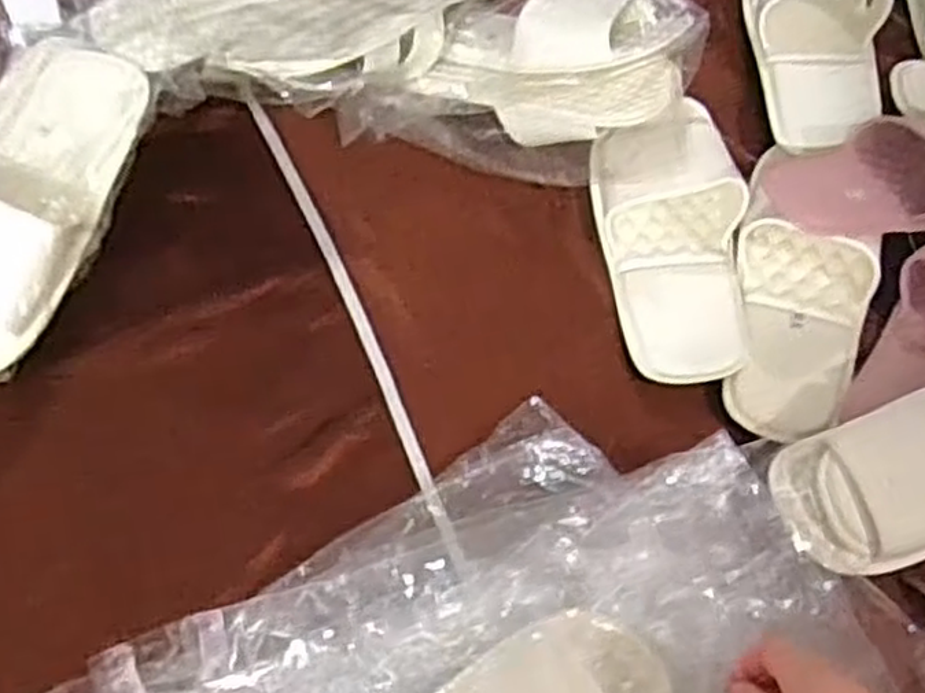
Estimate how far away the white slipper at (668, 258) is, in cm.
72.8
